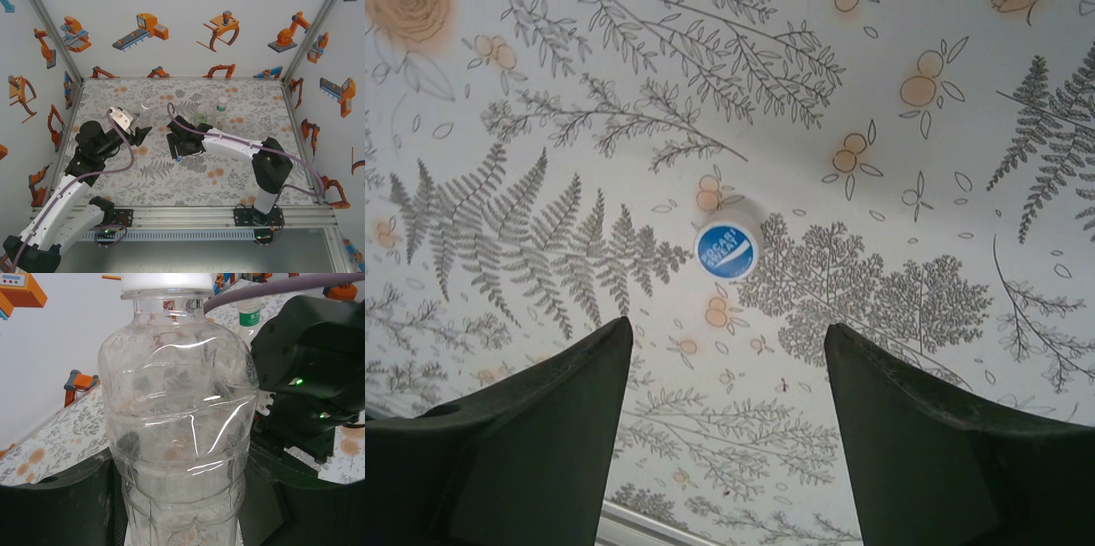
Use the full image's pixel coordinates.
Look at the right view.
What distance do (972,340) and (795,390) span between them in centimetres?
8.9

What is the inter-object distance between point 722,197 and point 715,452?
0.501 feet

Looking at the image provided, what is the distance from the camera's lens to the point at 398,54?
19.8 cm

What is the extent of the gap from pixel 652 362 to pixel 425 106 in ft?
0.54

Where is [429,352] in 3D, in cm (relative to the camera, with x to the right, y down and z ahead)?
(-18.2, 4.9, 26.7)

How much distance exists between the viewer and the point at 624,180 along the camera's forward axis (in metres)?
0.20

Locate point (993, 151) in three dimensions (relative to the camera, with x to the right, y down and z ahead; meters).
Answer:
(0.103, -0.047, 0.175)

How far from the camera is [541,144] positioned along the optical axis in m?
0.20

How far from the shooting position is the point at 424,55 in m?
0.20

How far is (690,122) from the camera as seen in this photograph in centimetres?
18.9

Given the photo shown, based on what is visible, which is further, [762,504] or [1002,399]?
[762,504]

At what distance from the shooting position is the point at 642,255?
0.716 feet

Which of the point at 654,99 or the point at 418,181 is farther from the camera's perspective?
the point at 418,181

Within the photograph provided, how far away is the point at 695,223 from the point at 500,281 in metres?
0.12

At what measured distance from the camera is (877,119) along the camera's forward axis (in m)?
0.18

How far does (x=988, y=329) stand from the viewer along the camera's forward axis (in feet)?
0.67

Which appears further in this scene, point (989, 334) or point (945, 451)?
point (989, 334)
